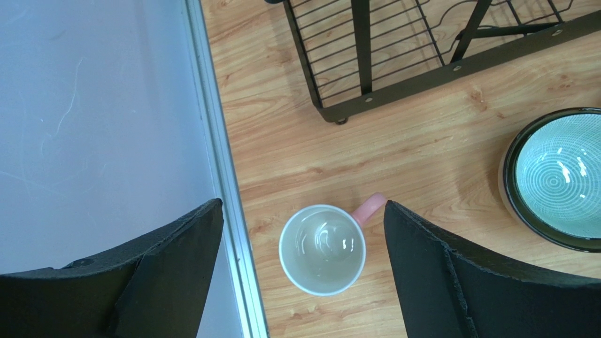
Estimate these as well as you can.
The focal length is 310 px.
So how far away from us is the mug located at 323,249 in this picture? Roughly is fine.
0.37 m
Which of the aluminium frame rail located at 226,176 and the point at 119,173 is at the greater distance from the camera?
the aluminium frame rail located at 226,176
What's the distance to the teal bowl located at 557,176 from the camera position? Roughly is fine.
0.29 m
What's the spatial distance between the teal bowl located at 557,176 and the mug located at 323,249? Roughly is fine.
0.25 m
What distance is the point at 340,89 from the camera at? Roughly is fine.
0.41 m
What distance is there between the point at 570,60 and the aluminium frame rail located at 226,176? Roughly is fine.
0.45 m
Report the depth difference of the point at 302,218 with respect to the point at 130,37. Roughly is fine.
-0.08 m
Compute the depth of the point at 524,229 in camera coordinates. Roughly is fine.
0.33 m
